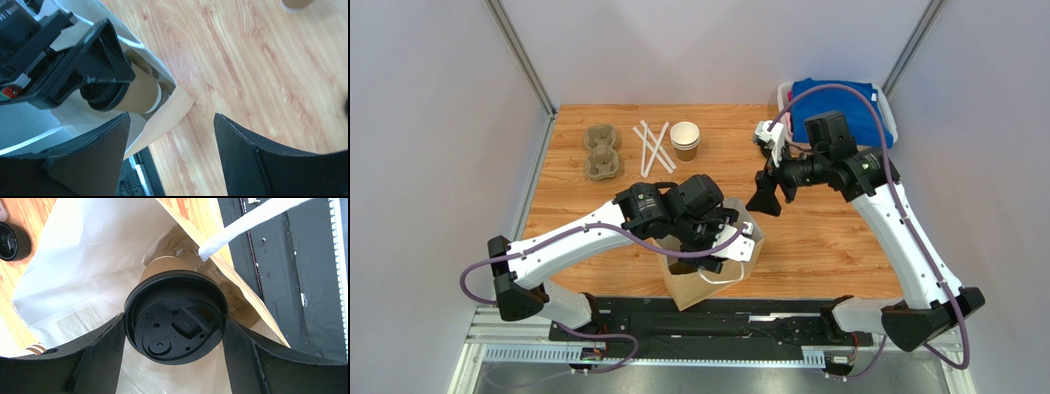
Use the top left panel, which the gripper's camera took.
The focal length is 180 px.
How much more must the gripper move forward for its fingers to be level with the takeout coffee at <137, 96>, in cm? No need to be exact.
8 cm ahead.
lateral delta fingertips to the takeout coffee at <137, 96>
Report lengths in cm. No need to be exact.
Something like 5 cm left.
